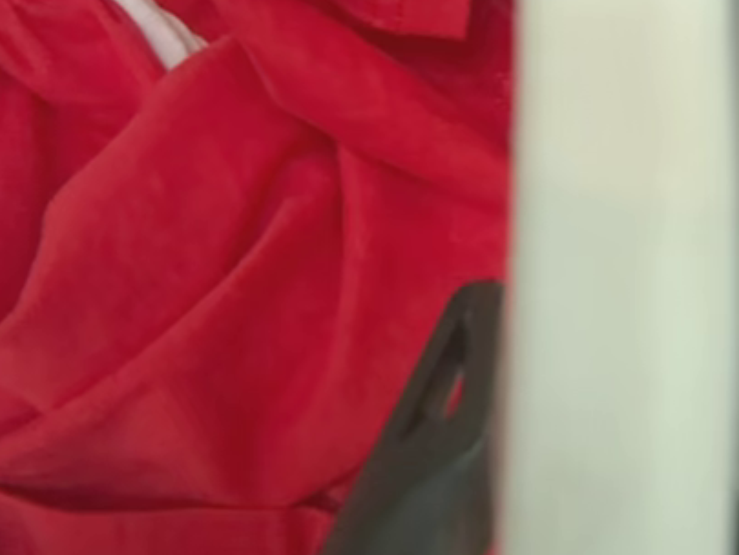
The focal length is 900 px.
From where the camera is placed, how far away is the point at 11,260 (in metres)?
0.166

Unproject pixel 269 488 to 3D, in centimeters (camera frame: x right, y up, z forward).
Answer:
(-1.6, -3.6, 16.1)

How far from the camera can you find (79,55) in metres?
0.170

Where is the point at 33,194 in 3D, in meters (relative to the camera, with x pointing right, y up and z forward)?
(-0.055, 0.014, 0.168)

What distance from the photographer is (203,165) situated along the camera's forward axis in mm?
161

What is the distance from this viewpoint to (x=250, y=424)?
0.160m

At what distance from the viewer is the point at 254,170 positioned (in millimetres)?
161

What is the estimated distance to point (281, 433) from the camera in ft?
0.527

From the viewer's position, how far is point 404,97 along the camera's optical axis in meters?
0.149

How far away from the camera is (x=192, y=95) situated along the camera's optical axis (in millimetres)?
162

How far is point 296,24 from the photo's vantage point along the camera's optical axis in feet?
0.475

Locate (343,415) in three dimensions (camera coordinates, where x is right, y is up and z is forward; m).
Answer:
(-0.004, -0.024, 0.158)
